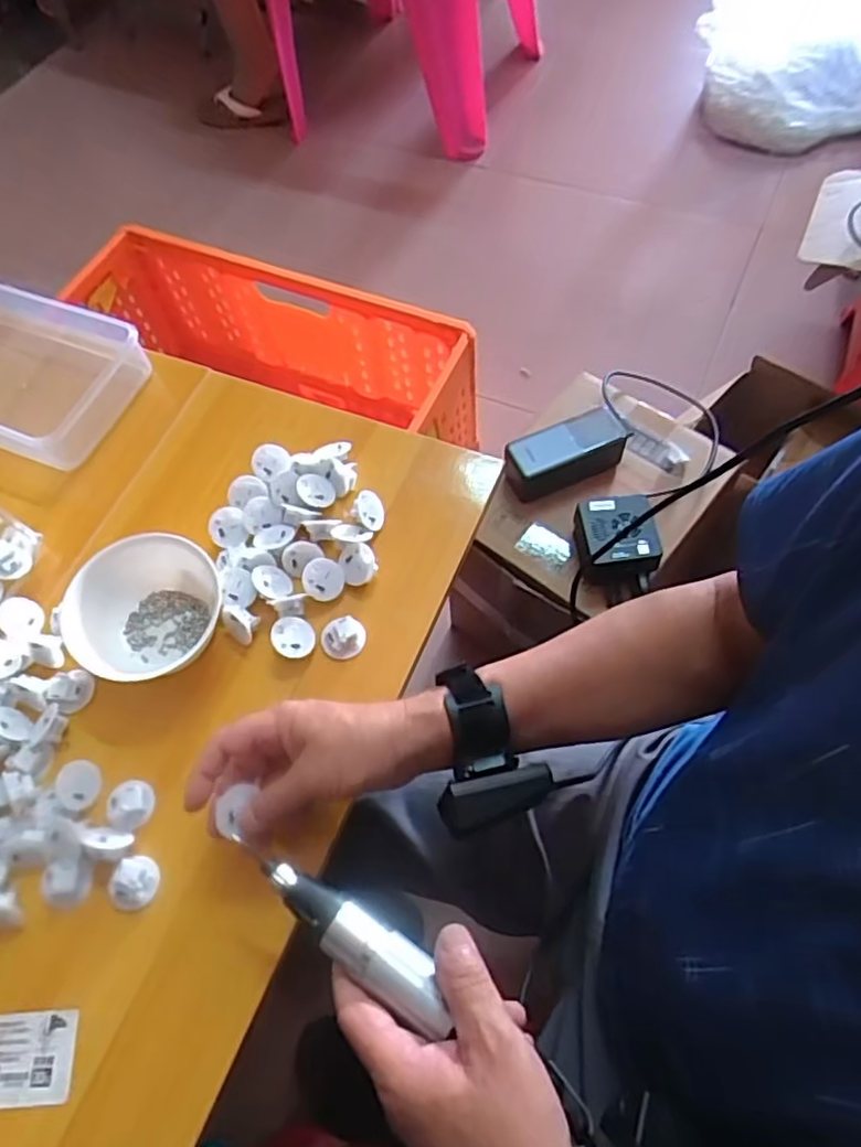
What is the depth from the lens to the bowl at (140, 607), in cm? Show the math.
Edges: (58, 606), (222, 605)
True size across the line of sight: about 12.8 cm
Apparent size = sqrt((222 - 58)^2 + (606 - 605)^2) = 164 px
Focal length: about 720 px
Depth = focal length * true size / apparent size = 720 * 12.8 / 164 = 56.2 cm
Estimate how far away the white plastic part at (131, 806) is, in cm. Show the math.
Edges: (132, 779), (132, 834)
True size across the line of sight: about 3.9 cm
Apparent size = 834 - 779 = 55 px
Depth = focal length * true size / apparent size = 720 * 3.9 / 55 = 51.1 cm
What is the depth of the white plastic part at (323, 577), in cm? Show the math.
Edges: (323, 557), (323, 603)
True size across the line of sight: about 3.7 cm
Apparent size = 603 - 557 = 46 px
Depth = focal length * true size / apparent size = 720 * 3.7 / 46 = 57.9 cm
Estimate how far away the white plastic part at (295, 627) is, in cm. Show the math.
Edges: (295, 594), (294, 660)
True size across the line of sight: about 5.2 cm
Apparent size = sqrt((295 - 294)^2 + (660 - 594)^2) = 66 px
Depth = focal length * true size / apparent size = 720 * 5.2 / 66 = 56.7 cm
